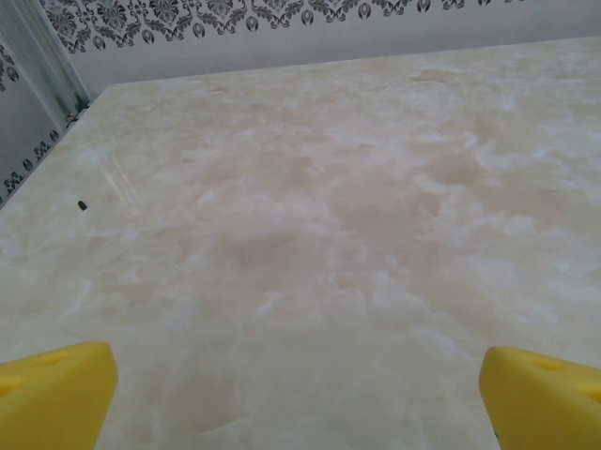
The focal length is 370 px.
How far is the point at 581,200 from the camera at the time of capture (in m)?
0.229

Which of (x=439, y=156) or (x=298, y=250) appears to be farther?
(x=439, y=156)

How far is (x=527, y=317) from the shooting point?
183 millimetres

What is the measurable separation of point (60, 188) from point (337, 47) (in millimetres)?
295

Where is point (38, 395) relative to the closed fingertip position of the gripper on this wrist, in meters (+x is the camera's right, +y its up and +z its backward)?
(-0.048, 0.003, 0.026)

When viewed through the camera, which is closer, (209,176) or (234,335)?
(234,335)

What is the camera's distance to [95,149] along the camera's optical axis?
12.60 inches

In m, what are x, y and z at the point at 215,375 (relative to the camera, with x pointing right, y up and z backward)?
(-0.039, -0.073, -0.181)

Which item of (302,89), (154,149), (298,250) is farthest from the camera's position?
(302,89)

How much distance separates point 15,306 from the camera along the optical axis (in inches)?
8.58

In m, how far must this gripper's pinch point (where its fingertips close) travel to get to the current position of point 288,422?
0.088

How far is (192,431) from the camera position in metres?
0.165

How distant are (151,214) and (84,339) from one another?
9.4 cm

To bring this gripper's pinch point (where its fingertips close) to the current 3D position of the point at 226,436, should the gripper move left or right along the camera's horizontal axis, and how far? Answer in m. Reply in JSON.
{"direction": "left", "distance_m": 0.031}

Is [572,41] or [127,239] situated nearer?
[127,239]

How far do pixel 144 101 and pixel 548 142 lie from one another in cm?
35.8

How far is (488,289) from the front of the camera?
197 millimetres

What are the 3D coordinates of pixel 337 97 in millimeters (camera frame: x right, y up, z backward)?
(39, 117, -332)

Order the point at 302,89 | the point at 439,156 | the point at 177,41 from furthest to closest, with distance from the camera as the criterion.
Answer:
the point at 177,41 → the point at 302,89 → the point at 439,156

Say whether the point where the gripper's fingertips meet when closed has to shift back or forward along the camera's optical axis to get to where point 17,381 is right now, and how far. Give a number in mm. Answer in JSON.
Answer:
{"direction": "back", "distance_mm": 23}

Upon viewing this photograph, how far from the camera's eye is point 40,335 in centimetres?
20.3

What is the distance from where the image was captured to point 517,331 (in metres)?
0.179

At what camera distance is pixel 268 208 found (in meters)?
0.250

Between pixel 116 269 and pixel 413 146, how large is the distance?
22.2 centimetres

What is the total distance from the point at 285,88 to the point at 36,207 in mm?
234

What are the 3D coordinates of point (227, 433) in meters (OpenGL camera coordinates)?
(-0.030, -0.092, -0.163)

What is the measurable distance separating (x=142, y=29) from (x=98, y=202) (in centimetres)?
21.1
